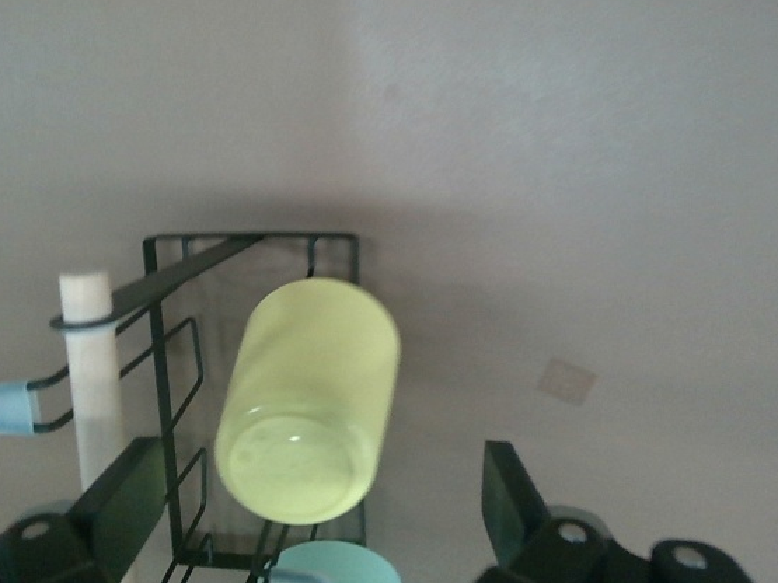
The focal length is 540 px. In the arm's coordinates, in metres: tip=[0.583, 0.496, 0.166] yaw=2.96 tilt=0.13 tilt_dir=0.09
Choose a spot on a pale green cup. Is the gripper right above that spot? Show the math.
Pale green cup: pixel (332, 568)
Where the gripper would land: (339, 425)
Gap right in the picture ≈ -0.020 m
Gap up in the picture ≈ -0.124 m
Picture right, in the arm's axes = (cos(yaw), sin(yaw)) = (cos(2.96), sin(2.96)) = (-0.984, 0.181)
Picture up, in the arm's axes = (-sin(yaw), cos(yaw)) = (-0.181, -0.984)
Move = gap right × picture right + gap up × picture up = -0.020 × (-0.984, 0.181) + (-0.124) × (-0.181, -0.984) = (0.042, 0.118) m
Goal = tip + move = (0.583, 0.496) + (0.042, 0.118) = (0.625, 0.614) m
Distance to move = √(0.042² + 0.118²) = 0.125 m
Lined up (within 0.02 m)? 0.125 ≥ 0.02, so no
